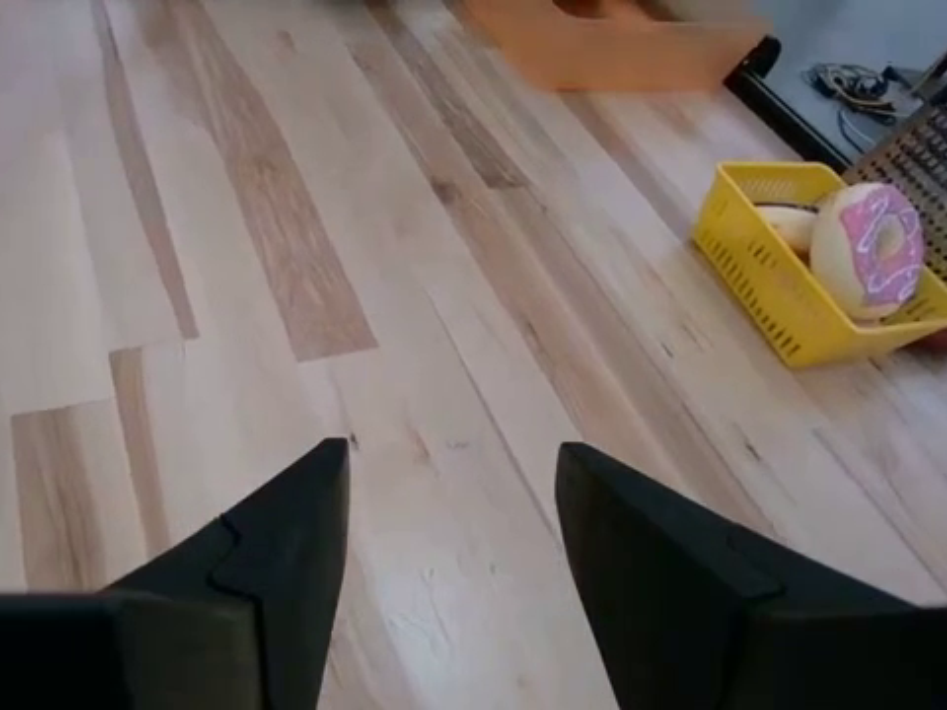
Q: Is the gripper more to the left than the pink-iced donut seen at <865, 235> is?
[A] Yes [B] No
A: A
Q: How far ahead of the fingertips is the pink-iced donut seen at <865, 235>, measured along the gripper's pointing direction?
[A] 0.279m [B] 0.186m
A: A
